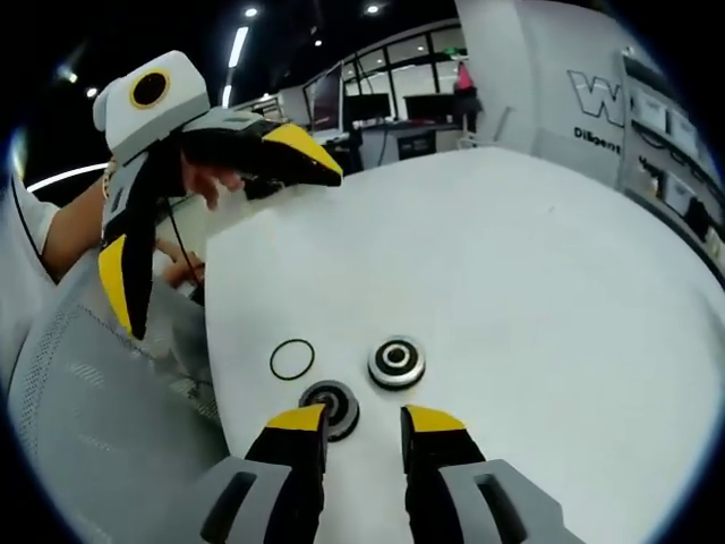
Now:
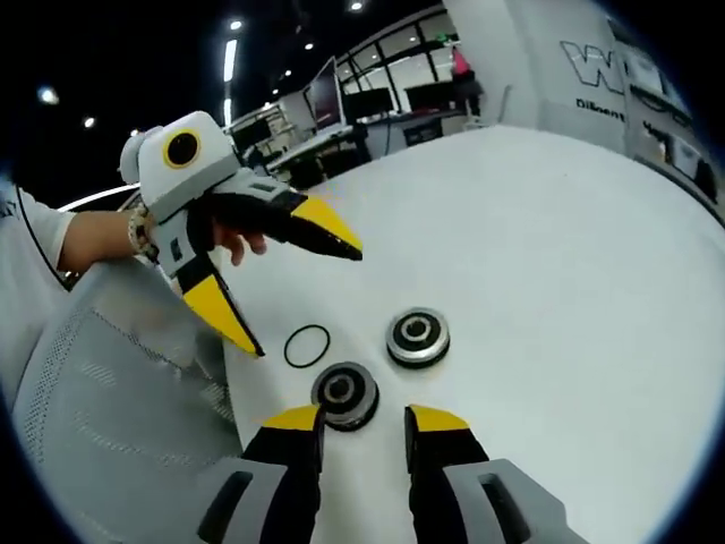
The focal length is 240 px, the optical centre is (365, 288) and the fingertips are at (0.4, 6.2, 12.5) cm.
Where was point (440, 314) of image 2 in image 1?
[418, 342]
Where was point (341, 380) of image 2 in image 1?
[326, 397]
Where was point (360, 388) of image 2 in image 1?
[344, 405]
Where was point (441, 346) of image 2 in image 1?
[418, 371]
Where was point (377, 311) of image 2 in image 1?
[359, 332]
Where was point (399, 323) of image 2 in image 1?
[380, 349]
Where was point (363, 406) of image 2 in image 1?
[346, 422]
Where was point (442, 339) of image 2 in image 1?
[419, 366]
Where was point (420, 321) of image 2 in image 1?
[400, 348]
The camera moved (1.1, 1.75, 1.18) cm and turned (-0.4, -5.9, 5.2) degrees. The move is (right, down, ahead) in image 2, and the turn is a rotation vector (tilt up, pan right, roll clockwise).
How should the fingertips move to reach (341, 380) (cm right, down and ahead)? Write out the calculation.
Match in image 1: (326, 397)
Lens distortion: small
Corrected for the turn = (326, 397) rotated by (0.4, 5.9, -5.2) degrees = (361, 396)
Disparity in x = 361 - 341 = 20 px
Pixels from centre = 361 - 365 = -4 px
Depth = (focal length · move right - pixels from centre · move ahead) / disparity = (240 · 1.1 - (-4) · 1.18) / 20 = (264 - (-4.72)) / 20 = 268.72 / 20 = 13.4 cm
Right of the camera ≈ -1.4 cm
Down from the camera ≈ 5.4 cm
From the fingertips = (right, down, depth) - fingertips = (-1.4, 5.4, 13.4) - (0.4, 6.2, 12.5) = (-1.8, -0.8, 0.9) cm
Would closing now pinch that exact spot? maybe
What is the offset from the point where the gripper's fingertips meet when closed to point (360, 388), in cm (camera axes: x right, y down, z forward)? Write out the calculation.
Match in image 1: (344, 405)
Lens distortion: small
Corrected for the turn = (344, 405) rotated by (0.4, 5.9, -5.2) degrees = (379, 403)
Disparity in x = 379 - 360 = 19 px
Pixels from centre = 379 - 365 = 14 px
Depth = (focal length · move right - pixels from centre · move ahead) / disparity = (240 · 1.1 - 14 · 1.18) / 19 = (264 - 16.52) / 19 = 247.48 / 19 = 13.0 cm
Right of the camera ≈ -0.3 cm
Down from the camera ≈ 5.8 cm
From the fingertips = (right, down, depth) - fingertips = (-0.3, 5.8, 13.0) - (0.4, 6.2, 12.5) = (-0.7, -0.4, 0.5) cm
Would closing now pinch that exact spot? maybe
